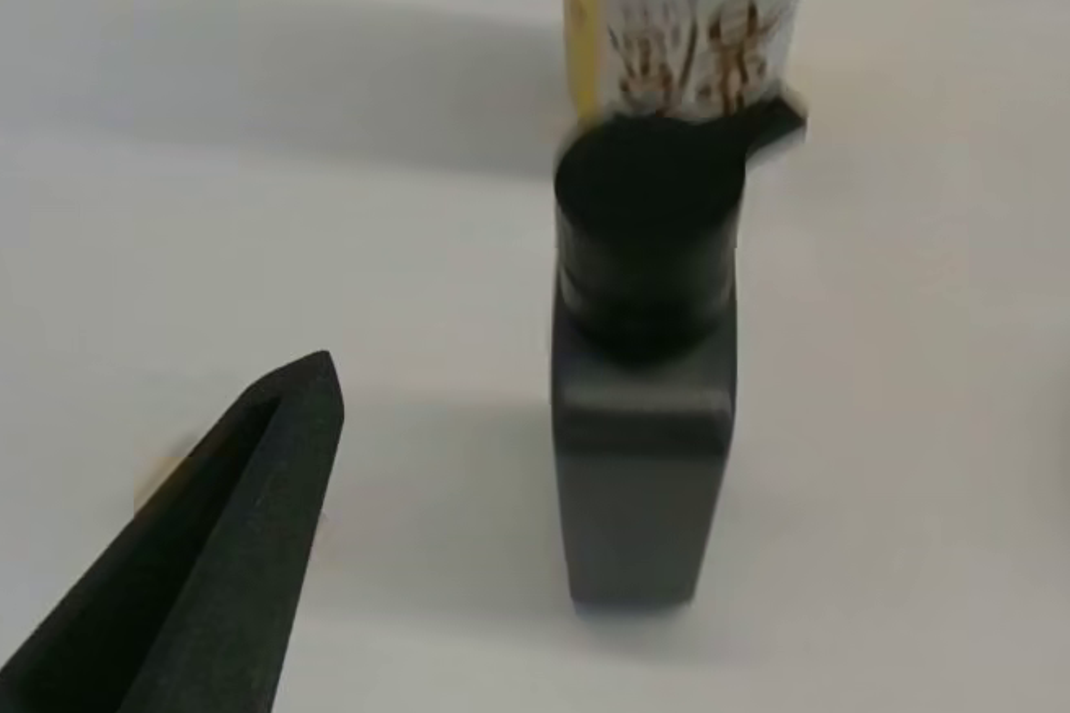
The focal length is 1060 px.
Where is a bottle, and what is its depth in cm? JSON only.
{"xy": [651, 170], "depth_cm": 18.2}
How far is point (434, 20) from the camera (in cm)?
39.4
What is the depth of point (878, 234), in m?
0.355
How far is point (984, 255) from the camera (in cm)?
35.2
